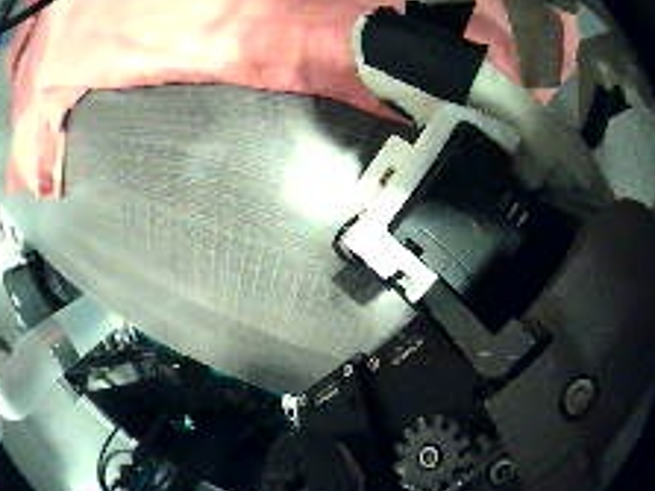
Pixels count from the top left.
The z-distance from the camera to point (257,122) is 9.0 cm.
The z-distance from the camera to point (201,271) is 12.7 cm.
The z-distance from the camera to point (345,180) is 9.7 cm.
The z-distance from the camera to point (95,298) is 17.0 cm.
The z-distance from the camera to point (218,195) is 10.6 cm.
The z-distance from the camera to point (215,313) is 14.0 cm.
